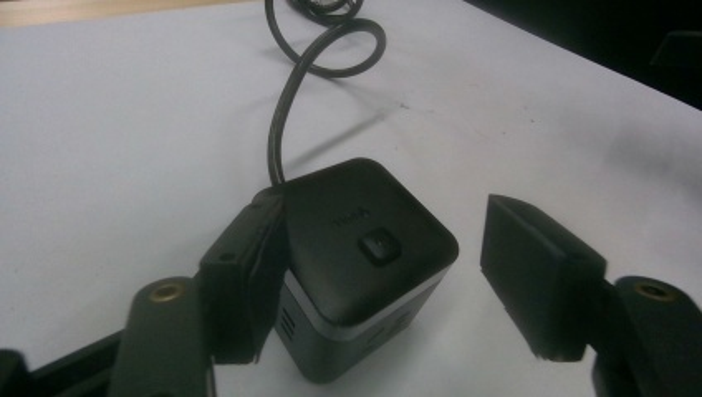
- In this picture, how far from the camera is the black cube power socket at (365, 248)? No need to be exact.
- 0.12 meters
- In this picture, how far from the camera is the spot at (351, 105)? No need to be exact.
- 0.29 meters
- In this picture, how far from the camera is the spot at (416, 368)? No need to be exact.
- 0.15 meters
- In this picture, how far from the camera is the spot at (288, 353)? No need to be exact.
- 0.15 meters
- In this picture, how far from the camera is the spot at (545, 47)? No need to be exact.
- 0.47 meters
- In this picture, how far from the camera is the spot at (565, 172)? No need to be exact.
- 0.28 meters
